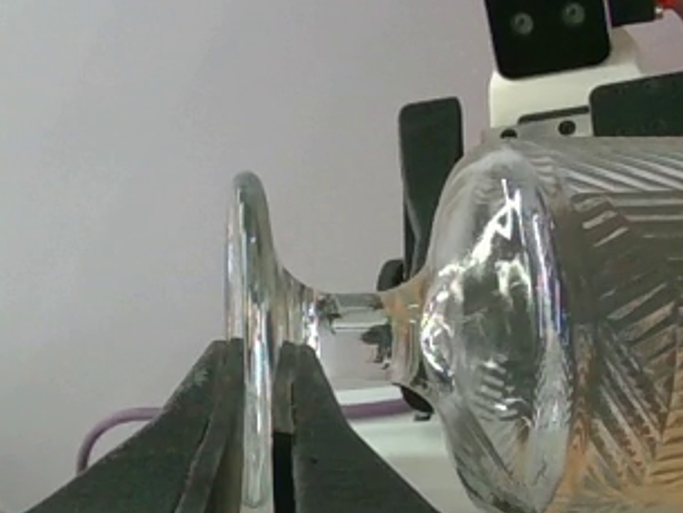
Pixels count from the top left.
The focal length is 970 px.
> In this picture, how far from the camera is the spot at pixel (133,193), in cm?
86.6
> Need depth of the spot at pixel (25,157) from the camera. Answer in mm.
854
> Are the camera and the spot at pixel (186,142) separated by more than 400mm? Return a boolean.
true
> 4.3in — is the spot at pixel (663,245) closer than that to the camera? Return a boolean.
false
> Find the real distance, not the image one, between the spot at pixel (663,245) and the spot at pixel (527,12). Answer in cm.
22.2
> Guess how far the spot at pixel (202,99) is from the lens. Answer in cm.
83.7
